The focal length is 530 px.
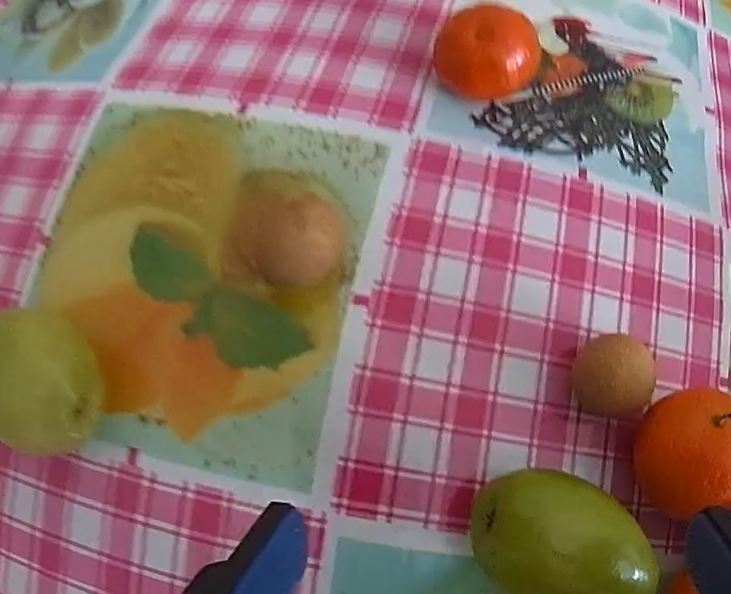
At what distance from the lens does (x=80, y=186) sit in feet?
0.567

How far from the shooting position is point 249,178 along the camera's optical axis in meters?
0.173

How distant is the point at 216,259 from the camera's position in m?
0.165

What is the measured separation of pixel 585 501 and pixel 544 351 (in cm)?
5.5

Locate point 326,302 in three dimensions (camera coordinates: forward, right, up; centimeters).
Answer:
(16.1, -1.2, -0.2)

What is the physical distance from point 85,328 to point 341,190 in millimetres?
96

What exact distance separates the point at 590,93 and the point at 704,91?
6.5 cm

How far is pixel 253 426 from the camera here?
14.9 cm

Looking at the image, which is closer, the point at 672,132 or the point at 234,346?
the point at 234,346

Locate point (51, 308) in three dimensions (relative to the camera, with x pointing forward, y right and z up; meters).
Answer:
(0.159, -0.109, 0.000)

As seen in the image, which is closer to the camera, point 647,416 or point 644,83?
point 647,416

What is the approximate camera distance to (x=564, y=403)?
0.152 metres

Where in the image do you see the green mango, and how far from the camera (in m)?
[561, 544], 0.109 m

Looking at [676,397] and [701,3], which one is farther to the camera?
[701,3]

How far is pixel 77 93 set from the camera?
7.32 inches

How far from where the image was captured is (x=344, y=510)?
141 mm

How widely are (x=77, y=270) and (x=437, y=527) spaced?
143 millimetres

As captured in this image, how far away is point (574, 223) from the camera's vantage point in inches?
6.71
